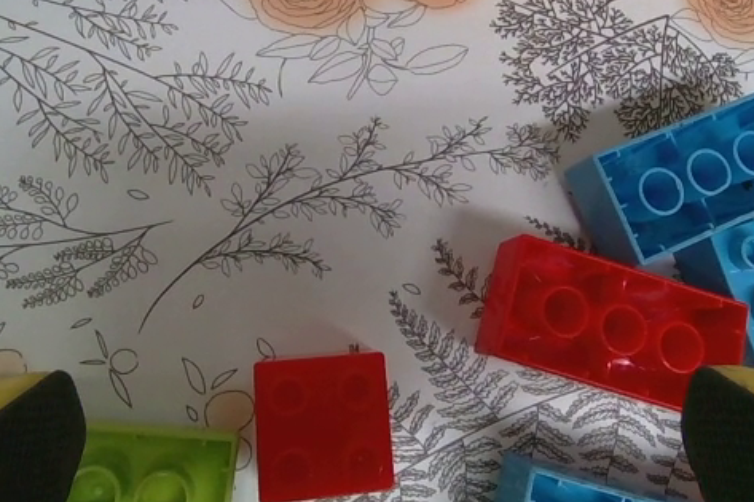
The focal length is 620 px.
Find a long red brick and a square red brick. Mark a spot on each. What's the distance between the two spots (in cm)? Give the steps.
Long red brick: at (611, 322), depth: about 16.1 cm
Square red brick: at (322, 426), depth: about 14.3 cm
Offset in the image plane: about 7.6 cm
Depth offset = 16.1 - 14.3 = 1.8 cm
Straight-line distance = sqrt(offset in the image plane^2 + depth offset^2) = sqrt(7.6^2 + 1.8^2) = 7.8 cm
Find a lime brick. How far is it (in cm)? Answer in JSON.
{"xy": [149, 490], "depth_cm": 14.6}
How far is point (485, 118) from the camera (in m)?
0.189
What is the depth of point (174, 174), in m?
0.174
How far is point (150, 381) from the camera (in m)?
0.160
